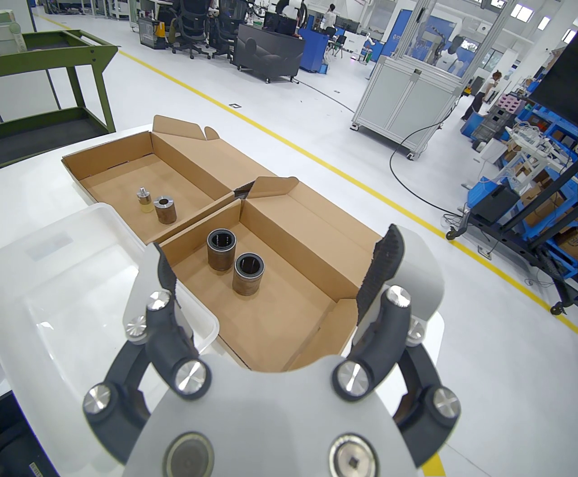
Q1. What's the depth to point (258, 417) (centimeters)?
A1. Approximately 5.1cm.

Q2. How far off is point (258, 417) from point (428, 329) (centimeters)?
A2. I'd say 54.0cm.

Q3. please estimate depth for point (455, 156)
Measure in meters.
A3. Point (455, 156) sits about 3.355m away.

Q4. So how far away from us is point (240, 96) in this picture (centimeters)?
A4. Maybe 280.2cm.

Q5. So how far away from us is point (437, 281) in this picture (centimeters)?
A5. Roughly 8.0cm from the viewpoint.

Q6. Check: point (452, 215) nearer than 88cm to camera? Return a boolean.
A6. False

